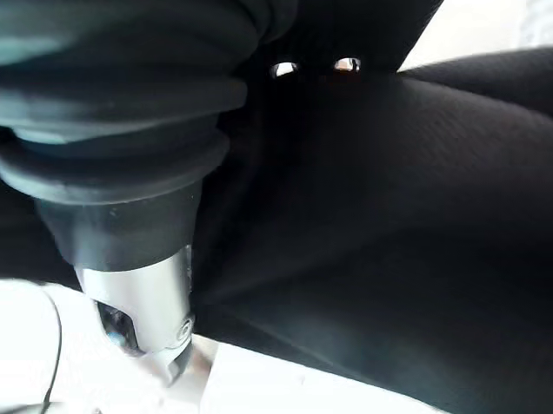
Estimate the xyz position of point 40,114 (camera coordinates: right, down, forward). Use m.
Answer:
(-0.080, -0.032, 0.091)

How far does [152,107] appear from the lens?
9.0 cm

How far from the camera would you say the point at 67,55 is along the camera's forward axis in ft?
0.281

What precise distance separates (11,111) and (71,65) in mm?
30

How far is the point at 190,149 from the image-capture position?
0.086 m

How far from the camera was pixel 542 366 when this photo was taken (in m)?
0.093

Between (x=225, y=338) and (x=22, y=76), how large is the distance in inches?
4.41

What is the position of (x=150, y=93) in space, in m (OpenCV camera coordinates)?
(-0.041, -0.037, 0.089)

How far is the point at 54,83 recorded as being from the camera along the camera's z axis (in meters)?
0.088

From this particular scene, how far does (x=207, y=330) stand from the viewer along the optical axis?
93 mm

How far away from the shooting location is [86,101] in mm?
84

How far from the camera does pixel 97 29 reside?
0.278 ft

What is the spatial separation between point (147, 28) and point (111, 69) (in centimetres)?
1.7

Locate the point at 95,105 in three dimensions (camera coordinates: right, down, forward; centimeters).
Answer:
(-5.6, -3.2, 8.4)

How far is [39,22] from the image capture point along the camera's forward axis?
78 mm
